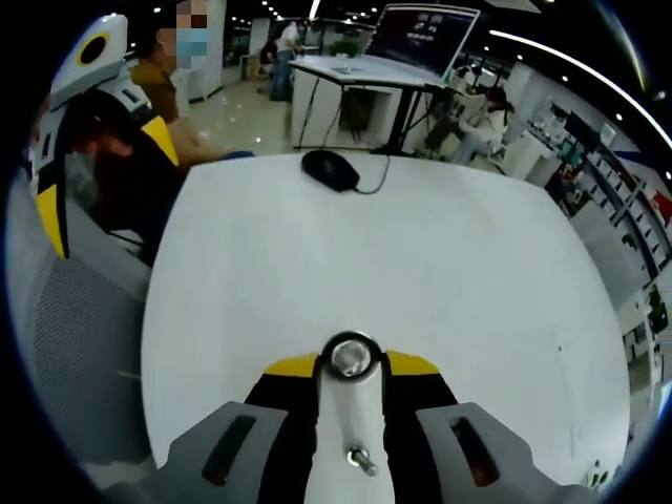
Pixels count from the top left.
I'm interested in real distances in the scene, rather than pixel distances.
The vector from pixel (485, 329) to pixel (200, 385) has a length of 34 cm.
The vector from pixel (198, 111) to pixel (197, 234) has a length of 391 cm.
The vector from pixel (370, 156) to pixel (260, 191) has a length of 24 cm.
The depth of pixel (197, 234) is 26 cm.
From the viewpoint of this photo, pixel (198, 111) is 249 cm away.
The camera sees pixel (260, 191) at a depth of 32 cm.
